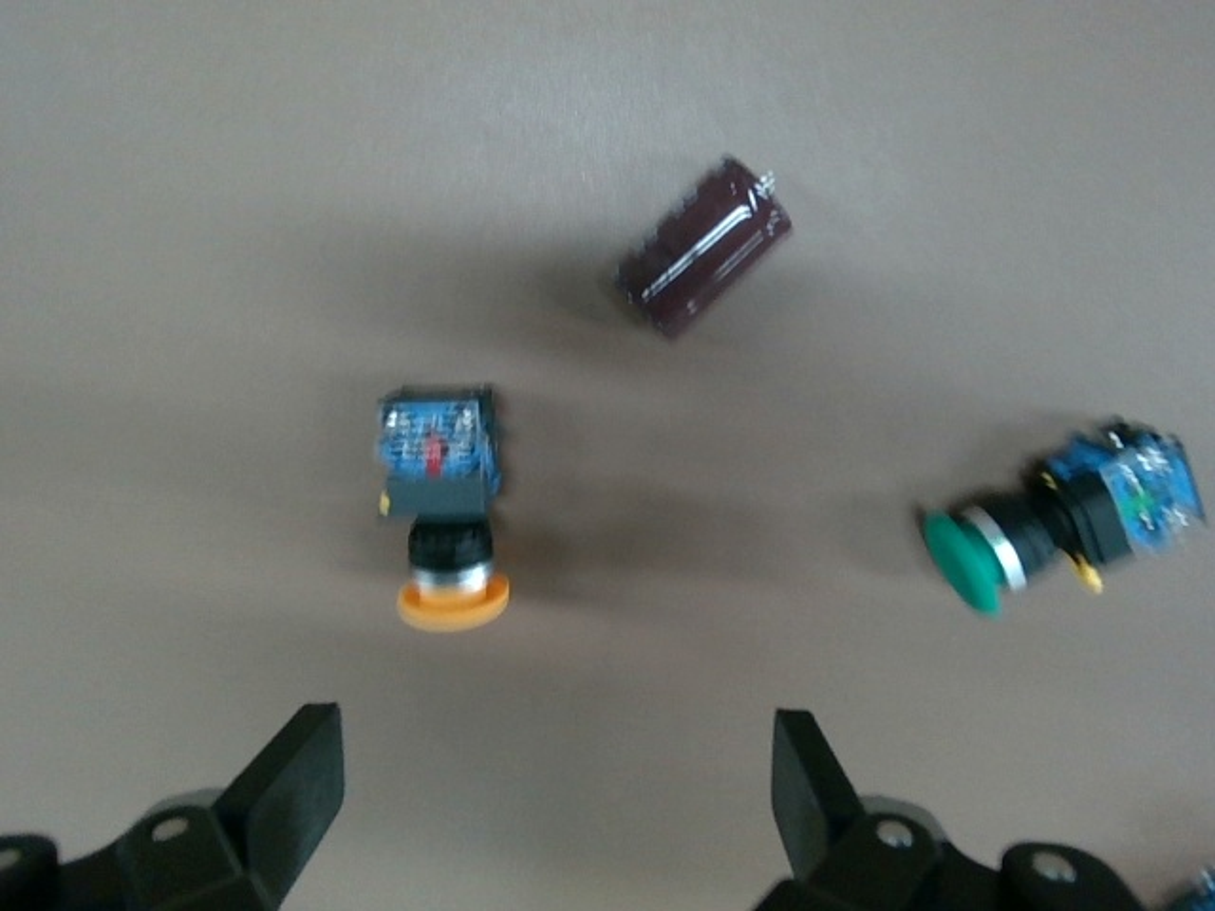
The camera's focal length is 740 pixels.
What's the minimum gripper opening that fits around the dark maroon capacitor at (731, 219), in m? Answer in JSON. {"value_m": 0.028}
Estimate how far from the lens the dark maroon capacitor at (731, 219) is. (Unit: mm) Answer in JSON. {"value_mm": 213}
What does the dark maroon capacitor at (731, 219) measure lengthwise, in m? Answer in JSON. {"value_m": 0.053}
